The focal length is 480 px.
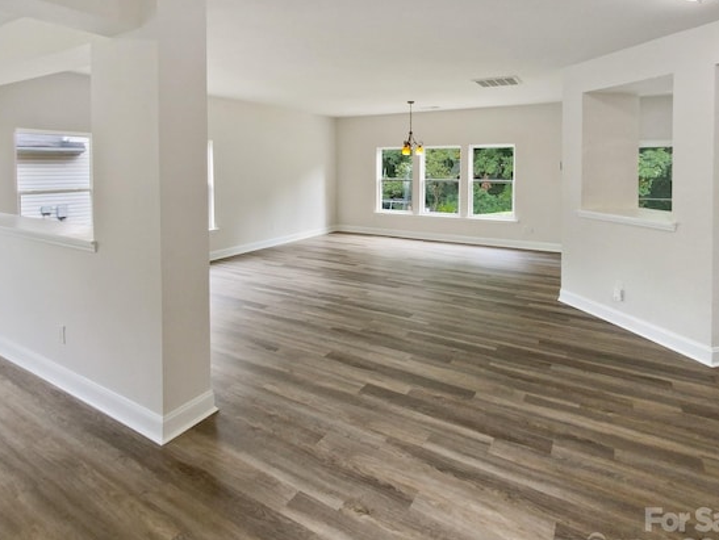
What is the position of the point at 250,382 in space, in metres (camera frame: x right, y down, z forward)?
(-0.77, 0.79, 3.35)

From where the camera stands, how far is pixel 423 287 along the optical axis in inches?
242

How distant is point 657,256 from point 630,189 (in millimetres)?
1379

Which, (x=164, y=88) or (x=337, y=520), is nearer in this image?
(x=337, y=520)

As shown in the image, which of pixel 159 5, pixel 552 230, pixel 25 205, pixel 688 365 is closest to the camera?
pixel 159 5

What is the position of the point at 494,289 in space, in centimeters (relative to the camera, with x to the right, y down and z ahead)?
(171, 25, 602)

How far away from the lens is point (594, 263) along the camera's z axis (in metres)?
4.94

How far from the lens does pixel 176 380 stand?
8.90ft

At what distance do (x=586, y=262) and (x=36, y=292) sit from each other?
5.00 meters

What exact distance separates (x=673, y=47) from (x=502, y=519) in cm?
394

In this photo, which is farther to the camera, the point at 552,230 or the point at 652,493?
the point at 552,230

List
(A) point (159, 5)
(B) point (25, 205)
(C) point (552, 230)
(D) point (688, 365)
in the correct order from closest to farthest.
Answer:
1. (A) point (159, 5)
2. (D) point (688, 365)
3. (B) point (25, 205)
4. (C) point (552, 230)

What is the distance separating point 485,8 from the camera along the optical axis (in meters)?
3.33

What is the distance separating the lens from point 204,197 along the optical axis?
2784 millimetres

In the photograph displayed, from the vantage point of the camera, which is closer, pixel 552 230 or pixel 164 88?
pixel 164 88

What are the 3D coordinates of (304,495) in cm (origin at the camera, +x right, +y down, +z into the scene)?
(-25, 104, 219)

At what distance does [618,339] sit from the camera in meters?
4.22

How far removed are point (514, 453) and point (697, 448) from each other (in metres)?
0.99

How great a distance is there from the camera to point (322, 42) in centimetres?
422

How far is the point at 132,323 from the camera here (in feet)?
8.97

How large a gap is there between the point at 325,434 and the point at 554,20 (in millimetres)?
3400

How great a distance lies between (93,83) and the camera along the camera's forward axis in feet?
9.14

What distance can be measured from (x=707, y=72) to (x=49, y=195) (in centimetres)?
659
